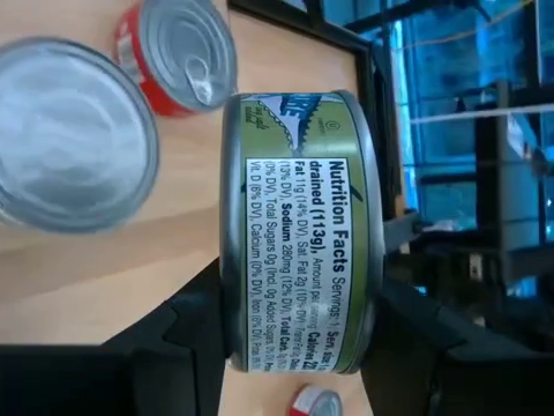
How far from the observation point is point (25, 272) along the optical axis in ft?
0.749

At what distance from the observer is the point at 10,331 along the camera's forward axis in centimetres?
22.1

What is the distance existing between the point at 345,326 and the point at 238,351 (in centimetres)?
2.3

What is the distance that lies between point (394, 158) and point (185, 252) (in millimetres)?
476

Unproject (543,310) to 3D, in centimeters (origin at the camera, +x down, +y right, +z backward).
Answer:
(11.0, 28.3, -42.0)

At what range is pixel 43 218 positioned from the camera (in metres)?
0.164

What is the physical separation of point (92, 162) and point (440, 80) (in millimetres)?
3298

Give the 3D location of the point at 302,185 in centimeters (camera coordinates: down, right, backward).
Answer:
(-0.4, 0.5, -7.4)

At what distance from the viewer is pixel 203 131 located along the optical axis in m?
0.293

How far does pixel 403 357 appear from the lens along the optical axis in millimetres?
69

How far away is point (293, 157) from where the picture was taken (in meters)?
0.077

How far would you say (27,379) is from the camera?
0.033m

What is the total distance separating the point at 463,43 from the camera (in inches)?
113.53

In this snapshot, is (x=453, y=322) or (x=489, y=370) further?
(x=453, y=322)

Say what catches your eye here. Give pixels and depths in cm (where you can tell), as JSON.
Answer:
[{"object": "red-sided can", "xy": [177, 52], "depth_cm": 23.5}, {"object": "short round green-labelled tin", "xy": [300, 232], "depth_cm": 7.1}, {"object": "silver-lidded can", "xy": [49, 133]}]

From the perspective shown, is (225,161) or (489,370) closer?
(489,370)

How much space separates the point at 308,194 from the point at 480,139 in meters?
0.950

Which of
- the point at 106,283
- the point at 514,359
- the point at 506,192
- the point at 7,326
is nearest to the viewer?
the point at 514,359
